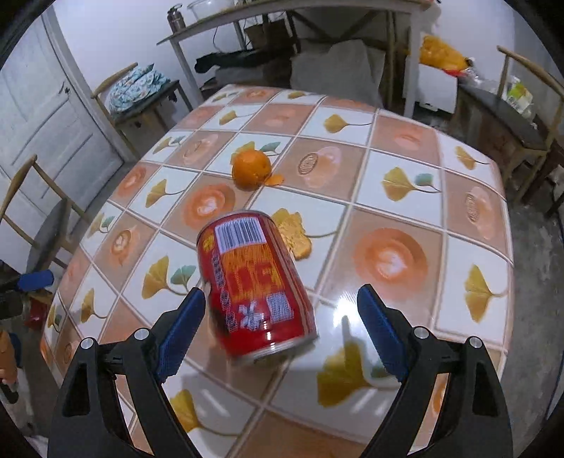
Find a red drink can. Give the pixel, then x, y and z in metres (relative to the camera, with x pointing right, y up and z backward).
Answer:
(252,285), at (-0.014, -0.028, -0.111)

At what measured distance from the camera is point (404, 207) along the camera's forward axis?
0.19m

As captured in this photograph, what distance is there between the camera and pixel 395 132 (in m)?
0.25

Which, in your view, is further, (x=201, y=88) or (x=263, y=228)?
(x=201, y=88)

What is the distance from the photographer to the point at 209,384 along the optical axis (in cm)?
13.9

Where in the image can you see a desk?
[282, 7]

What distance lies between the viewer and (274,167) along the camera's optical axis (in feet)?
0.83

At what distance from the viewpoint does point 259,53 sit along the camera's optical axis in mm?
843

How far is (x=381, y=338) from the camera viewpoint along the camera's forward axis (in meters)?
0.08

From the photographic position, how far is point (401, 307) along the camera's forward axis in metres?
0.14

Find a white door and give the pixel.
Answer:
[42,116]

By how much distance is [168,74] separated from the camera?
1073mm

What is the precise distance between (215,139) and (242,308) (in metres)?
0.30

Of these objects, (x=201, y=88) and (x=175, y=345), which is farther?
(x=201, y=88)

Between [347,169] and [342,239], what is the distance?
9.1cm

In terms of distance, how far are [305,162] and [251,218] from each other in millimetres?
138

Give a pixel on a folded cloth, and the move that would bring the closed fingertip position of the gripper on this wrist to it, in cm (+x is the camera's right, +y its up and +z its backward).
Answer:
(132,88), offset (-91.8, 93.5, -75.3)

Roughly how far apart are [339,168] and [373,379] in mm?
211

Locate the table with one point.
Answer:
[387, 257]

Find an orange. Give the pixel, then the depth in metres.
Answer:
(251, 169), 0.223 metres

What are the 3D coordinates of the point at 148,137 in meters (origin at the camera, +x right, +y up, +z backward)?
(-0.879, 0.641, -1.165)

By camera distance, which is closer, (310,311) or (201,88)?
(310,311)

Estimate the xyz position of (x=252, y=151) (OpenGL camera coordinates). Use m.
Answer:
(-0.030, 0.091, -0.230)
